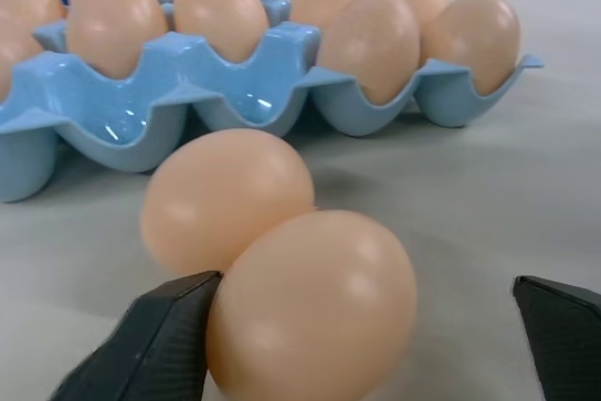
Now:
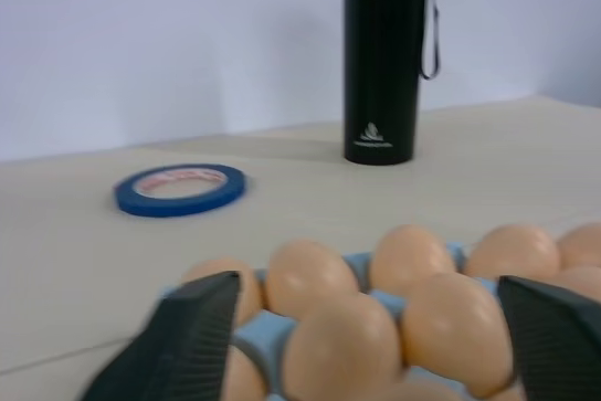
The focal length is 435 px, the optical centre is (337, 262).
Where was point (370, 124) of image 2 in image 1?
out of view
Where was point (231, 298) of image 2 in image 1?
on the gripper
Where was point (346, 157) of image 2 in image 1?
out of view
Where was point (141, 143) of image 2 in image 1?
out of view
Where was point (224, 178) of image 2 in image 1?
out of view
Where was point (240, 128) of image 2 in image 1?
out of view
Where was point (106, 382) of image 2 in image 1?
on the gripper
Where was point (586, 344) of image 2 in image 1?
on the gripper
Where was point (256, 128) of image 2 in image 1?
out of view
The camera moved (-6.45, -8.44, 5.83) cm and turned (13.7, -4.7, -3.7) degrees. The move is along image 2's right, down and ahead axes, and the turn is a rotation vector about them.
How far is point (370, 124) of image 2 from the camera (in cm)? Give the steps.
In image 1: out of view, so can't triangulate
Depth by eye ≈ 43.5 cm
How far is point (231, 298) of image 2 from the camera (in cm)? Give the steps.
In image 1: it moves with the camera, so can't triangulate
Depth by eye ≈ 9.8 cm
